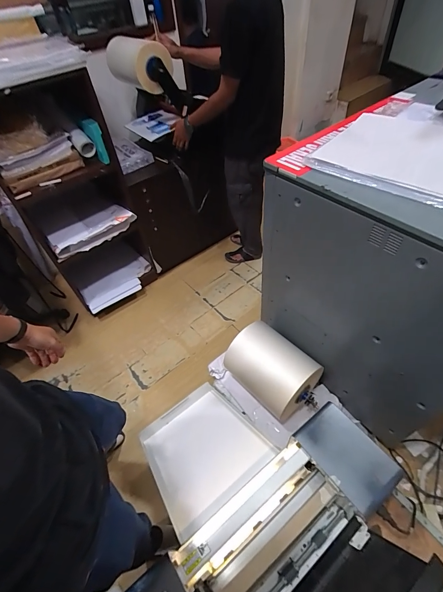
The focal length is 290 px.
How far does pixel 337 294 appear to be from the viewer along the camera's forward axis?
1.01m

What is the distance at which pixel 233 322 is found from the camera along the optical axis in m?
1.78

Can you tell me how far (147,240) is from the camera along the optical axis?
189.0 cm

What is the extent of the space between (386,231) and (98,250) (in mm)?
1818

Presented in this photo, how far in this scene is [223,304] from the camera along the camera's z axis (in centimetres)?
190.3

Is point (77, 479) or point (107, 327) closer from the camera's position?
point (77, 479)

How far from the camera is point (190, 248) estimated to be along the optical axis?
220.5cm

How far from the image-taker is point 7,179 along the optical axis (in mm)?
1251

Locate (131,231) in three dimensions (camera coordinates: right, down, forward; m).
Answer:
(-0.558, -0.402, 1.822)

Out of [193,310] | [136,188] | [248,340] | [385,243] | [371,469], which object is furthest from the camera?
[193,310]

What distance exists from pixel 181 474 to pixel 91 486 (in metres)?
0.65

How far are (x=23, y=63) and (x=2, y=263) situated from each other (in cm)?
80.8

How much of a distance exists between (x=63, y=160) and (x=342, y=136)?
1.19m

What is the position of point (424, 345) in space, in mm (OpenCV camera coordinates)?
(558, 134, 806)

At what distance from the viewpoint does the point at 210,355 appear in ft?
5.46

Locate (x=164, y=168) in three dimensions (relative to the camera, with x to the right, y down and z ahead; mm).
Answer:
(-331, -739, 1701)

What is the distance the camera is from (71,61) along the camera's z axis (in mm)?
1109

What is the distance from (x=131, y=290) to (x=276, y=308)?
1060mm

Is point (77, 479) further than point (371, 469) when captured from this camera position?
No

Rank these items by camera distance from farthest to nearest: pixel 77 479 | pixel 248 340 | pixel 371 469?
pixel 248 340 → pixel 371 469 → pixel 77 479

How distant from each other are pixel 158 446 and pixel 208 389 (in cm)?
29.7

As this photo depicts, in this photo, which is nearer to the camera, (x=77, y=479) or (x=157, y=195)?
(x=77, y=479)

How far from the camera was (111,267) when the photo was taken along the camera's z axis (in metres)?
2.04
